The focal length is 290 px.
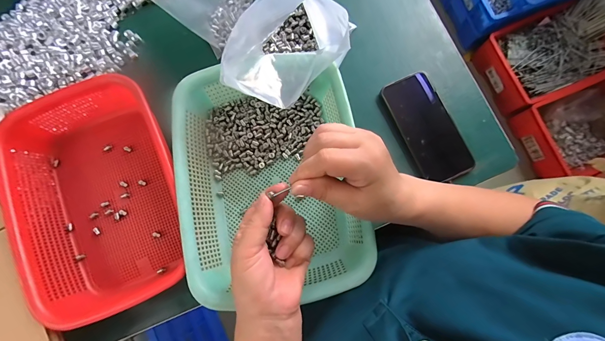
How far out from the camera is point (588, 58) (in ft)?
3.602

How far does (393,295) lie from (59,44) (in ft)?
1.903

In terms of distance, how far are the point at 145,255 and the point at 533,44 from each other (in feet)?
4.781

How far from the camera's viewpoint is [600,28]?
3.481ft

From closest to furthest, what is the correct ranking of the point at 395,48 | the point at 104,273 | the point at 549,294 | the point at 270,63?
1. the point at 549,294
2. the point at 270,63
3. the point at 104,273
4. the point at 395,48

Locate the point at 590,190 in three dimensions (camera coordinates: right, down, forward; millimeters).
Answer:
(733, 51, 739)

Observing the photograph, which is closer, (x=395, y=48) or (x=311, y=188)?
(x=311, y=188)

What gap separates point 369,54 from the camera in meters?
0.461

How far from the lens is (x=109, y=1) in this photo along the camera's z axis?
471 mm

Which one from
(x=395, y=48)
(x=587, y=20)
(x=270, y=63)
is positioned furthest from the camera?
(x=587, y=20)

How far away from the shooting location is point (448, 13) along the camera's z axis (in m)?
1.325

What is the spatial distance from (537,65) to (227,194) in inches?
51.01

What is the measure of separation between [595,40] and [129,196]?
1594 millimetres

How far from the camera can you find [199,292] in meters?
0.331

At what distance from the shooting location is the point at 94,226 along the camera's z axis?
0.412 metres

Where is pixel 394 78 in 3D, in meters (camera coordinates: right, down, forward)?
(0.143, -0.143, 0.452)

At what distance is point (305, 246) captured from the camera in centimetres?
29.3

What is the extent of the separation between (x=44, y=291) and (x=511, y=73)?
4.766 ft

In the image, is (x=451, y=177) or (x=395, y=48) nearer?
(x=451, y=177)

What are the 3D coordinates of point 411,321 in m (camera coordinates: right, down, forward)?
(0.087, 0.121, 0.232)

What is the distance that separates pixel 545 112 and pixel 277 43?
1309 mm

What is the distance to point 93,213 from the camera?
0.415m

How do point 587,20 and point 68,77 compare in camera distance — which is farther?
point 587,20
